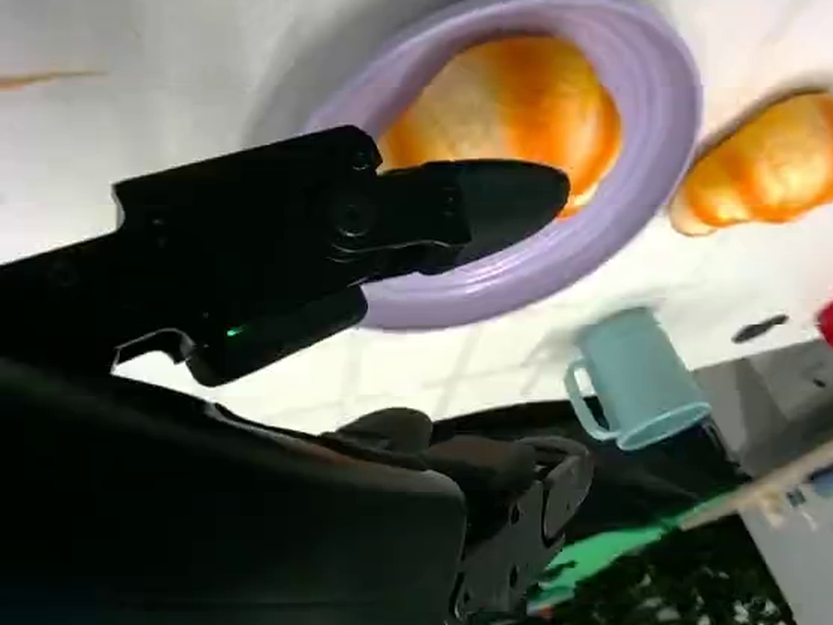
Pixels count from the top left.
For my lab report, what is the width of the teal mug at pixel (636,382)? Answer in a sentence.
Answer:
The estimated width of the teal mug at pixel (636,382) is 9.1 centimeters.
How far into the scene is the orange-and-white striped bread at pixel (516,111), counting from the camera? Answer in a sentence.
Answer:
From the viewpoint of this photo, the orange-and-white striped bread at pixel (516,111) is 19.8 centimeters away.
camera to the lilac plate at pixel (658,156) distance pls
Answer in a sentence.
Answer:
The camera is separated from the lilac plate at pixel (658,156) by 28.2 centimeters.
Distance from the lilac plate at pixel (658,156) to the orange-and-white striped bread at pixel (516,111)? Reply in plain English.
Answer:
Straight-line distance, the orange-and-white striped bread at pixel (516,111) to the lilac plate at pixel (658,156): 11.3 centimeters.
